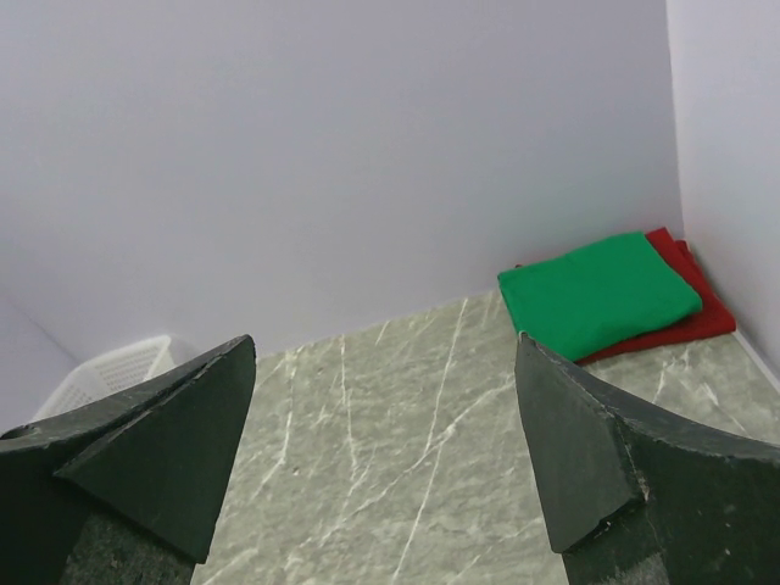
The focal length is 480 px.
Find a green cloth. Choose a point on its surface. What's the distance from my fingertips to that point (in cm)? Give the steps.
Where the fingertips would meet: at (382, 350), depth ≈ 14.9 cm
Green cloth: at (611, 291), depth ≈ 64.9 cm
Forward = object depth − fingertip depth = 64.9 − 14.9 = 50.0 cm
Right of the fingertips ≈ 29.3 cm
Down from the fingertips ≈ -1.7 cm
Straight-line distance = √(forward² + right² + down²) = √(50.0² + 29.3² + (-1.7)²) = 58.0 cm
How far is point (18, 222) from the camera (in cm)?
81.4
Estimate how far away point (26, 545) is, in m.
0.06
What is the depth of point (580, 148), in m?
0.68
